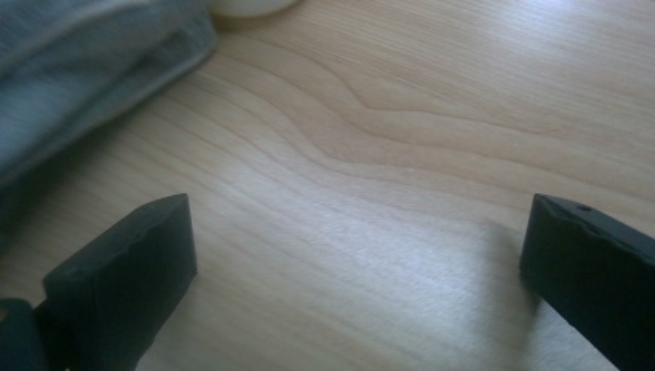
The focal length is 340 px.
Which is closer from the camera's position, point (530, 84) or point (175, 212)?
point (175, 212)

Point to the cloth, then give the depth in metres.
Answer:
(84, 64), 0.097 metres

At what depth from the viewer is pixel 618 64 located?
0.13 meters

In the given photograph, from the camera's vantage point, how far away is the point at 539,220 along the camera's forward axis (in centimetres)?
7.6

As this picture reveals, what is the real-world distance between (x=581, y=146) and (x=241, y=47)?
132 mm

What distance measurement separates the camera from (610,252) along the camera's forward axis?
6.1cm

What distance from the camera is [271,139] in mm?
119

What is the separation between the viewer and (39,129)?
9.1 cm

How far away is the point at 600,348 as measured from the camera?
6.5 centimetres

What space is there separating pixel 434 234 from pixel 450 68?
2.66 inches

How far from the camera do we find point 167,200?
0.262 feet

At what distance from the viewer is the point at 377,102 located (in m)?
0.12

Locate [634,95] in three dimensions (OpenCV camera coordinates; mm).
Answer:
(111, -33, 121)

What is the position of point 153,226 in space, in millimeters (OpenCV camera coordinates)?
(-36, 8, 69)

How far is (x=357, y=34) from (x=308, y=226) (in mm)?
85

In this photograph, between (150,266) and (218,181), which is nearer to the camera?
(150,266)

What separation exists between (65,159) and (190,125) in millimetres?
45

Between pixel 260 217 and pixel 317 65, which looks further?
pixel 317 65
